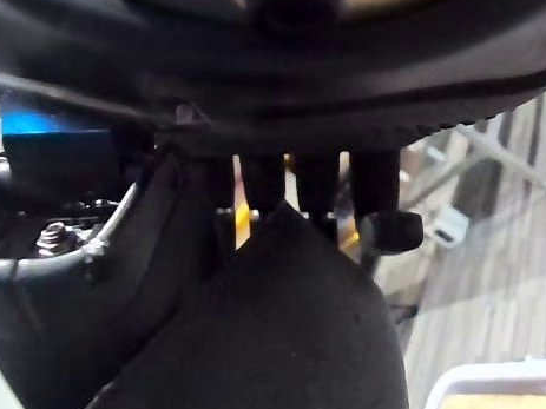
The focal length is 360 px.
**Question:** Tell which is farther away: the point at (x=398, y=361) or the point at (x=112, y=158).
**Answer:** point at (x=398, y=361)

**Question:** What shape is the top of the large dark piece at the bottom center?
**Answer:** A blunt point

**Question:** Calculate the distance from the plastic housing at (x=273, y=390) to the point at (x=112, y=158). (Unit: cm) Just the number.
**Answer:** 4.4

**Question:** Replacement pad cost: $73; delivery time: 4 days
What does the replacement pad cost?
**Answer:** $73

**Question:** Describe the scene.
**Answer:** Large black parts fill most of the view, with a curved piece across the top and a pointed piece rising from below. A metal bolt and a blue glow are visible on the left. On the right is a blurry grey floor with lines, along with part of a white-rimmed object in the lower corner.

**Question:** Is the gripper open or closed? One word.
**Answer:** Unclear

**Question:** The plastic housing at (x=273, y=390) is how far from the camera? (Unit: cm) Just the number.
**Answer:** 5.5

